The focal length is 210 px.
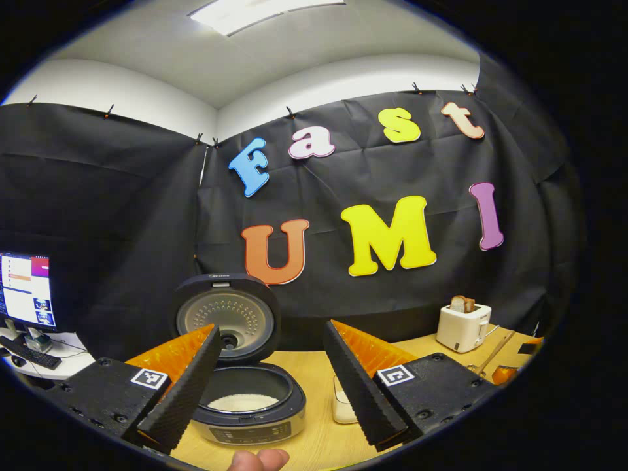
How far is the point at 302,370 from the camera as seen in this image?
1.757ft

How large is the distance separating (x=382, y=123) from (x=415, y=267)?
66.7 cm

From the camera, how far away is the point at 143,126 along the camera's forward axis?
2.155 feet

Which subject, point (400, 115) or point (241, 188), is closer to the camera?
point (400, 115)

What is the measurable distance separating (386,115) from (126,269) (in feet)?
4.484

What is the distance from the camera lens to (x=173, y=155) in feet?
2.776

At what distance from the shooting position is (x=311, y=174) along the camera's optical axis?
0.845 metres

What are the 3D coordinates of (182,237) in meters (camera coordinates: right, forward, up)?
(-0.622, 0.851, -0.011)

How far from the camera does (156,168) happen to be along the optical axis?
2.468ft

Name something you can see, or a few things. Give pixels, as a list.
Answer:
- rice cooker (250, 409)
- monitor (16, 287)
- wooden spoon (498, 348)
- clear container (341, 409)

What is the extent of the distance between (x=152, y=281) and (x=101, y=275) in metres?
0.248

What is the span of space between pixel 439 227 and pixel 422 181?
0.198 meters

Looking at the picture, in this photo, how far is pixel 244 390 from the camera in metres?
0.301

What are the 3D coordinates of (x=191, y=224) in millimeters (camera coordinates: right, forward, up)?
(-607, 912, 68)

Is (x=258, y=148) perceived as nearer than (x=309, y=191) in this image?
No

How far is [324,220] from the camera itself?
801 millimetres

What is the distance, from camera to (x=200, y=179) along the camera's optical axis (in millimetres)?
998

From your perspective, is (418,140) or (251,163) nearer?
(418,140)
